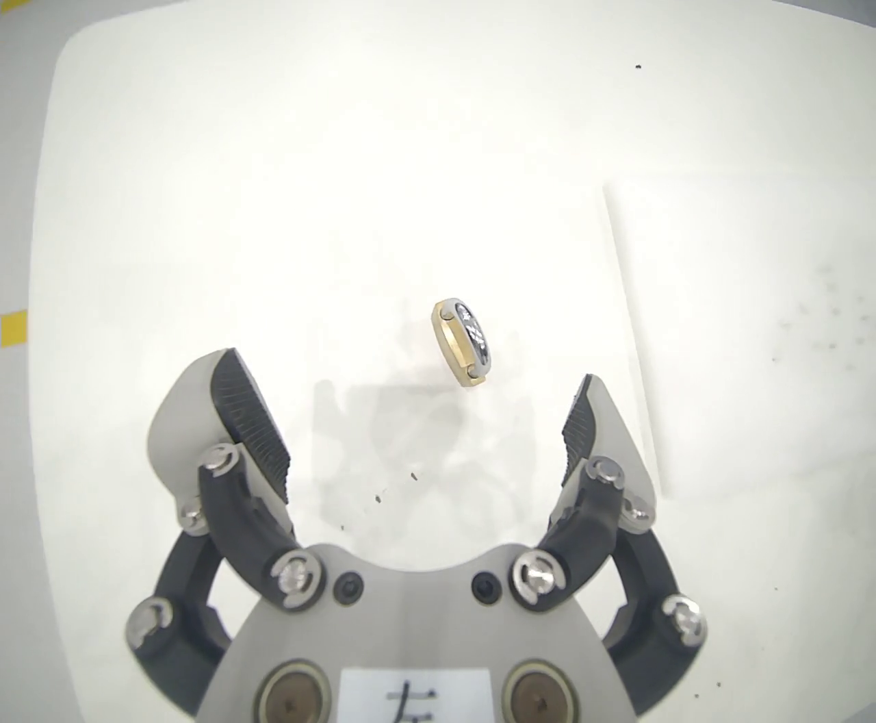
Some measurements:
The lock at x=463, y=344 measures 2.3 cm across.
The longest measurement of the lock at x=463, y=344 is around 4.5 cm.
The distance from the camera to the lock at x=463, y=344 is 16.0 cm.
